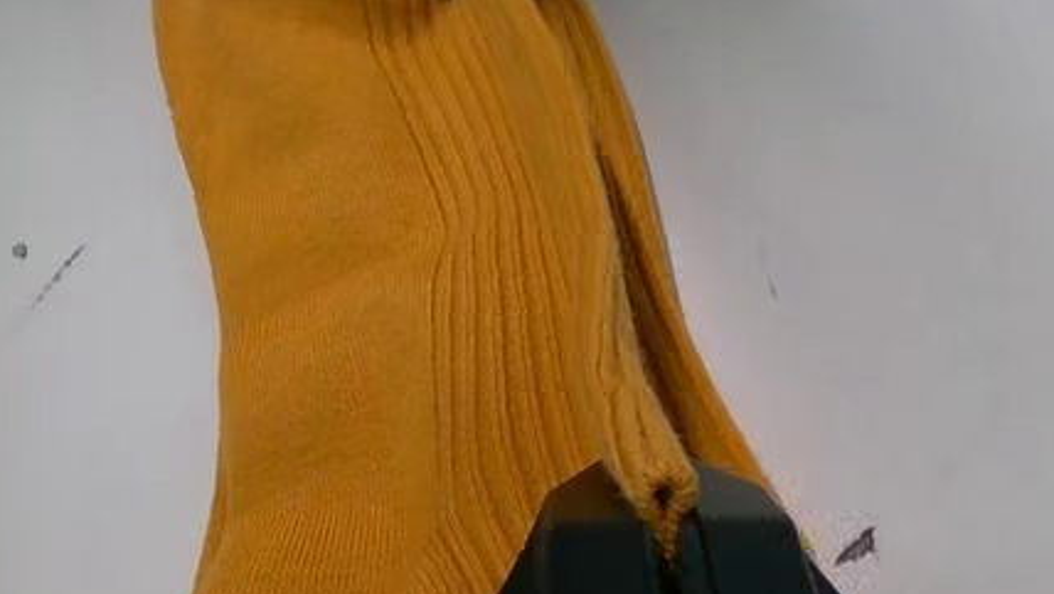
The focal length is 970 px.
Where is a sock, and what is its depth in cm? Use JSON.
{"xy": [419, 171], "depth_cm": 15.9}
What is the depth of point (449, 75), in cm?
16.9
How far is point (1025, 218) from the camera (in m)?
0.16
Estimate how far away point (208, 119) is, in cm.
17.8
